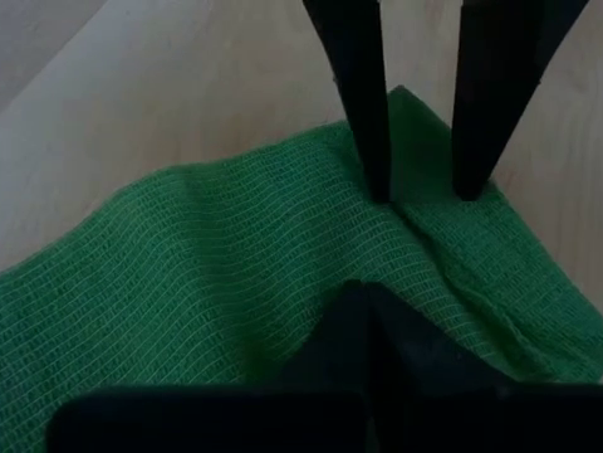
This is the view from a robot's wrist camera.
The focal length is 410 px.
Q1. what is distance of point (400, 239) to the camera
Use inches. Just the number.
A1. 4.5

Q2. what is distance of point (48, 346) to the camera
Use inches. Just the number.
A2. 3.8

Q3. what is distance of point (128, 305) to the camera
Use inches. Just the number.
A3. 4.1

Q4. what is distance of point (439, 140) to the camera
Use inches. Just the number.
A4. 5.2

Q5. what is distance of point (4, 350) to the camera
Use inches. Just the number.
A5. 3.8

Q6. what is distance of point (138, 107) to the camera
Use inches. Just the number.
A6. 5.4

